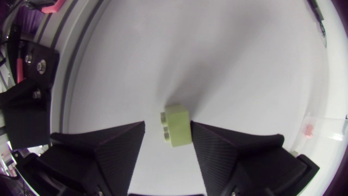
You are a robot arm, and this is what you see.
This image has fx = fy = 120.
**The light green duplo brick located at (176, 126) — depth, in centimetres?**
Somewhere near 10.0cm.

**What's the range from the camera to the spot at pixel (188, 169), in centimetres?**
Somewhere near 14.0cm.

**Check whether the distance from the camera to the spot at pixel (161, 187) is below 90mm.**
no

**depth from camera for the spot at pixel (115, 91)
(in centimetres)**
Roughly 12.5cm.

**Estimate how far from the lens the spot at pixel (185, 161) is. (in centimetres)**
13.8cm or so.

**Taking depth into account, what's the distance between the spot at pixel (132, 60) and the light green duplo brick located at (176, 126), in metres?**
About 0.081m, straight-line.

